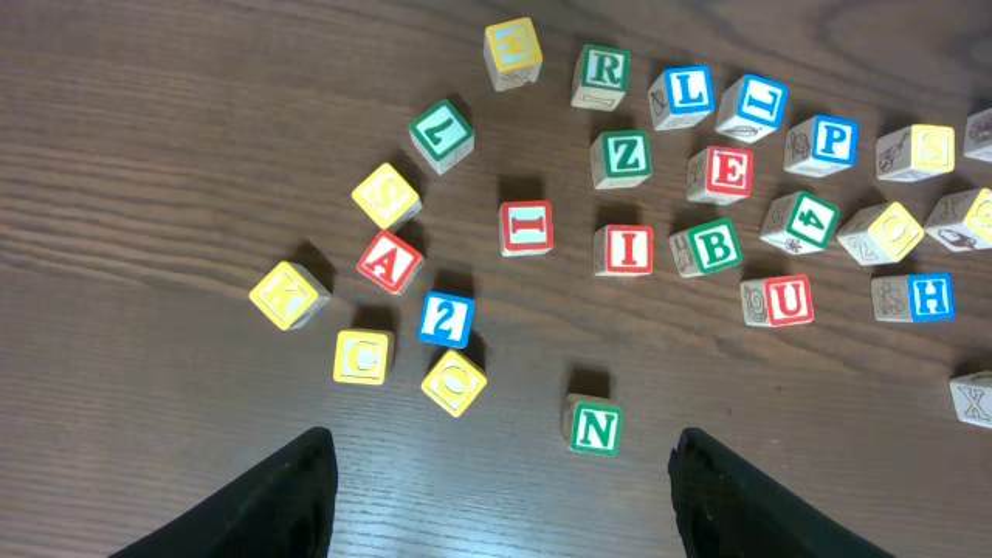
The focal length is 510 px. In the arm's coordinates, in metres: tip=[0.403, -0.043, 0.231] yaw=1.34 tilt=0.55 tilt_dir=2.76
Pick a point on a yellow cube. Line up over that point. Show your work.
Yellow cube: pixel (453, 385)
Spot straight below the gripper: (466, 364)
Error right in the picture ≈ -0.008 m
Error up in the picture ≈ -0.013 m
Picture right, in the arm's axes = (cos(yaw), sin(yaw)) = (cos(1.34), sin(1.34)) = (0.229, 0.973)
Picture up, in the arm's axes = (-sin(yaw), cos(yaw)) = (-0.973, 0.229)
Move = error right × picture right + error up × picture up = -0.008 × (0.229, 0.973) + (-0.013) × (-0.973, 0.229) = (0.011, -0.011) m
Target = tip + move = (0.403, -0.043) + (0.011, -0.011) = (0.414, -0.054) m
Distance to move = √(0.011² + (-0.011)²) = 0.016 m
Lined up already (within 0.02 m)? 0.016 < 0.02, so yes
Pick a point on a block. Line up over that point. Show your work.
Block: pixel (290, 295)
Spot straight below the gripper: (466, 364)
Error right in the picture ≈ -0.104 m
Error up in the picture ≈ 0.040 m
Picture right, in the arm's axes = (cos(yaw), sin(yaw)) = (cos(1.34), sin(1.34)) = (0.229, 0.973)
Picture up, in the arm's axes = (-sin(yaw), cos(yaw)) = (-0.973, 0.229)
Move = error right × picture right + error up × picture up = -0.104 × (0.229, 0.973) + 0.040 × (-0.973, 0.229) = (-0.063, -0.092) m
Target = tip + move = (0.403, -0.043) + (-0.063, -0.092) = (0.340, -0.135) m
Distance to move = √((-0.063)² + (-0.092)²) = 0.112 m
Lined up already (within 0.02 m)? 0.112 ≥ 0.02, so no
